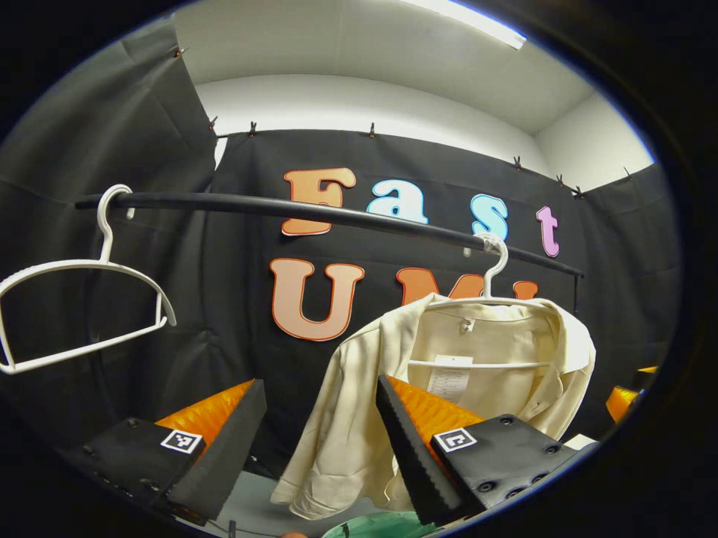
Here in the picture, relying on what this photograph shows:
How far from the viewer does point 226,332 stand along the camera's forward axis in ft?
2.665

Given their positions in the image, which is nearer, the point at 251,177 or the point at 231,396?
the point at 231,396

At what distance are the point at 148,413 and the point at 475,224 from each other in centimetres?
151.6

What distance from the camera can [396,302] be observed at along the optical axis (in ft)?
2.782

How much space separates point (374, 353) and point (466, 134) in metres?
1.482

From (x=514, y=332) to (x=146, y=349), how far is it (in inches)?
36.59

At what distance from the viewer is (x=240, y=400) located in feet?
0.325

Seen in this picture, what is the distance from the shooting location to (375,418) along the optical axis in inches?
10.31

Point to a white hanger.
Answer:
[491,299]

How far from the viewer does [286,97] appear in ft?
3.383

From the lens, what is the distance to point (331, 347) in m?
0.842

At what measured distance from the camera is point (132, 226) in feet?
1.352

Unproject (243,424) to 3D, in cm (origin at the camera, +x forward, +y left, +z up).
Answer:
(8.3, 5.3, -8.7)

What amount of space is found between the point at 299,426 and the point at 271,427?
0.464ft

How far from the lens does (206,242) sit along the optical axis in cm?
82.7

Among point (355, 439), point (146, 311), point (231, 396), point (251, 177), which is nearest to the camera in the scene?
point (231, 396)

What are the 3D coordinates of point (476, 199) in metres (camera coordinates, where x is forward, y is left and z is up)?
(0.952, -0.540, 0.353)

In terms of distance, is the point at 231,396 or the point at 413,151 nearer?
the point at 231,396
